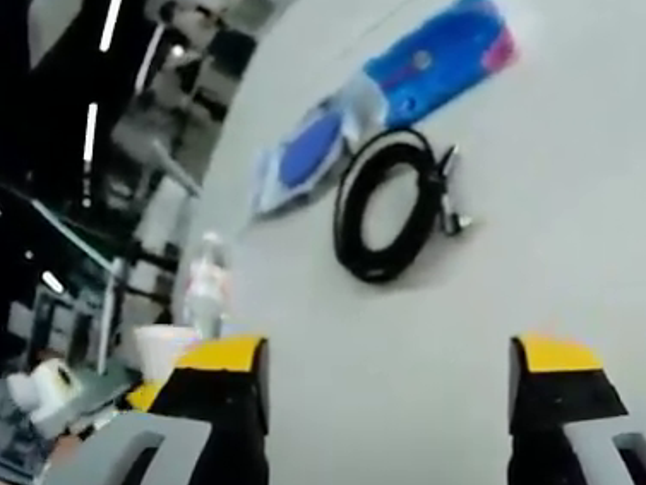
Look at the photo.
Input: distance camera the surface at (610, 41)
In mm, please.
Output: Around 131 mm.
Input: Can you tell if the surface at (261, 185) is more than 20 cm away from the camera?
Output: Yes.
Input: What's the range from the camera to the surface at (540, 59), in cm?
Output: Around 17.4 cm.
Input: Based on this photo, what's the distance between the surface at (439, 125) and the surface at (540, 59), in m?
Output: Around 0.087 m.
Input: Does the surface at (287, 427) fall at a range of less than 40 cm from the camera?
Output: Yes.
